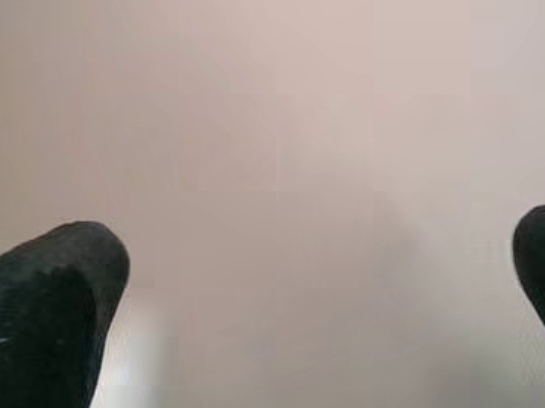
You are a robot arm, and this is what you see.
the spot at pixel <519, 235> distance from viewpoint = 12.7 centimeters
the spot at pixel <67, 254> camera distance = 8.4 centimeters
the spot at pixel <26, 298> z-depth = 7.3 centimeters
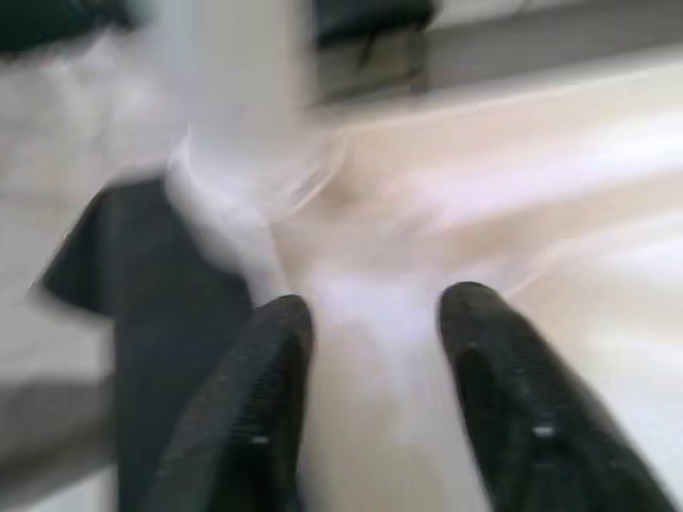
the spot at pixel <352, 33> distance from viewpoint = 82.2 centimeters
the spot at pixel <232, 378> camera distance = 6.7 centimeters
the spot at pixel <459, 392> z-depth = 8.3 centimeters
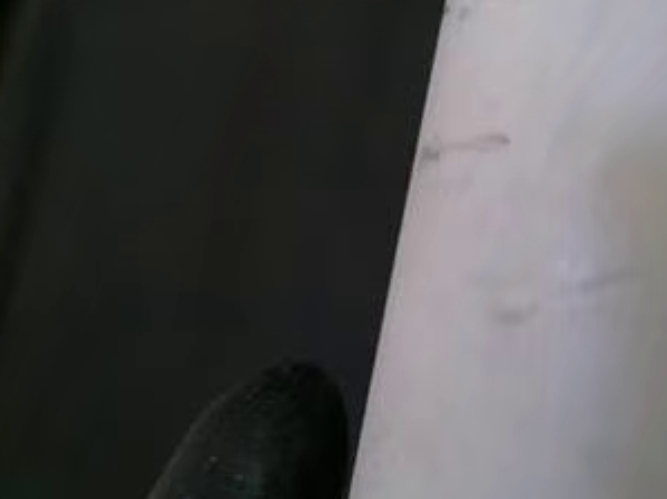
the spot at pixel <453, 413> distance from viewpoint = 6.0 centimeters
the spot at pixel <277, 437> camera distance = 7.5 centimeters
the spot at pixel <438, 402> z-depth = 6.1 centimeters
